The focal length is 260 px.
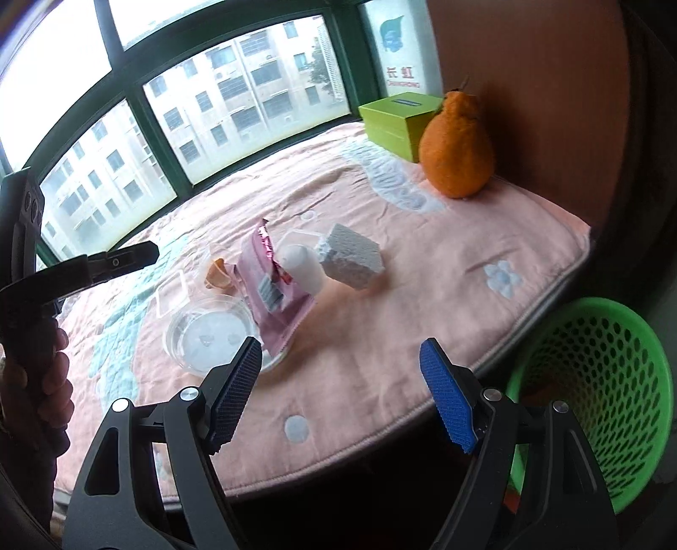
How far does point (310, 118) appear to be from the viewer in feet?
2.361

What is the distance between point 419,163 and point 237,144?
1.816ft

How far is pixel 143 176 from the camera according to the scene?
576 mm

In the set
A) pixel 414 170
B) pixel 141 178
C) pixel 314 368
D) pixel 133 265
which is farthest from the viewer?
pixel 141 178

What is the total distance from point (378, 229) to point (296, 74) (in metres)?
0.635

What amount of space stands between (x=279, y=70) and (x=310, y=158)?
0.339 m

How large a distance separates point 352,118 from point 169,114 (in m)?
0.573

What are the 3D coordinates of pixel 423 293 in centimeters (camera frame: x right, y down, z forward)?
(7.9, 1.9, 24.1)

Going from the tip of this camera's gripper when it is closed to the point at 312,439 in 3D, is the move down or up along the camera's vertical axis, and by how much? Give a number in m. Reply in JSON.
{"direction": "down", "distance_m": 0.095}

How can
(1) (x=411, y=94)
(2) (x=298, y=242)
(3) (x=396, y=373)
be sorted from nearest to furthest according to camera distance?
1. (3) (x=396, y=373)
2. (2) (x=298, y=242)
3. (1) (x=411, y=94)

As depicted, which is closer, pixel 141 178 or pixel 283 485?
pixel 283 485

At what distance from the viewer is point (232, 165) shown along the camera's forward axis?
69.6 cm

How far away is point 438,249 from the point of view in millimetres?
274

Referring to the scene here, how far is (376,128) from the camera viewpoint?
487mm

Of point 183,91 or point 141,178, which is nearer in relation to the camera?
point 183,91

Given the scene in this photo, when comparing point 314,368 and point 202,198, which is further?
point 202,198

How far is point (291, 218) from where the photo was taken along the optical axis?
403 mm

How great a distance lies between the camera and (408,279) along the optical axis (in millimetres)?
257

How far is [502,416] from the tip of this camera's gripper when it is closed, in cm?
8.6

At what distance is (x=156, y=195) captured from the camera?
24.94 inches

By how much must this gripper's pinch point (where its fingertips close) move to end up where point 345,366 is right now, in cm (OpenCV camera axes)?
(0.3, 4.2, 8.3)

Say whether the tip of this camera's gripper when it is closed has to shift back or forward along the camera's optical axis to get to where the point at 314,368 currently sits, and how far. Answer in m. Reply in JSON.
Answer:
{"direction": "forward", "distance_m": 0.089}

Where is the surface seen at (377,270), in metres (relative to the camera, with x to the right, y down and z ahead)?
(0.035, -0.003, 0.248)

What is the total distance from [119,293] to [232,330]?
43.4 centimetres

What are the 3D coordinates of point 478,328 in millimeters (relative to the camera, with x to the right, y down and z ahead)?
(118, 48, 197)

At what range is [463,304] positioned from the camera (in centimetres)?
21.9

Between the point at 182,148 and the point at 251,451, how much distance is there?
2.527ft
